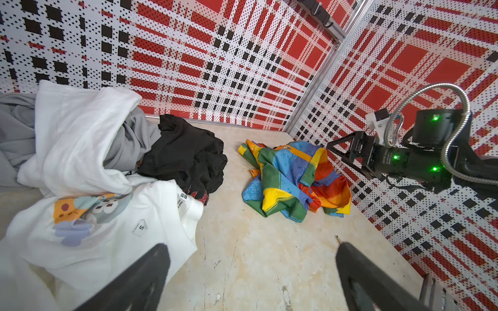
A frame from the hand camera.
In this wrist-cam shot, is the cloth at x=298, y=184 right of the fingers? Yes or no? yes
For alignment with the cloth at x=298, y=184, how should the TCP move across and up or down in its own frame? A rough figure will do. right by 5 inches, down by 8 inches
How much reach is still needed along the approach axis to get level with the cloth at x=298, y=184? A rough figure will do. 13 inches
